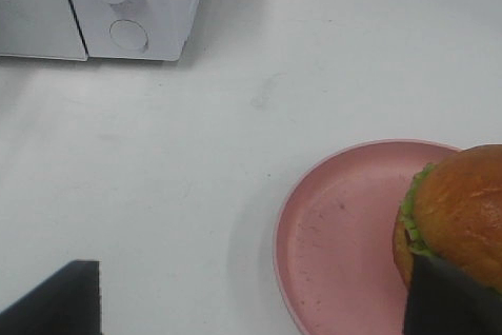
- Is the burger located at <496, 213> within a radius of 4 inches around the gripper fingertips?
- no
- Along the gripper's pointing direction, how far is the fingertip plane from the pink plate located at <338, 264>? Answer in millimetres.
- 235 millimetres
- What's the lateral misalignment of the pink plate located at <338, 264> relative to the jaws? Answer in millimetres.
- right 67 millimetres
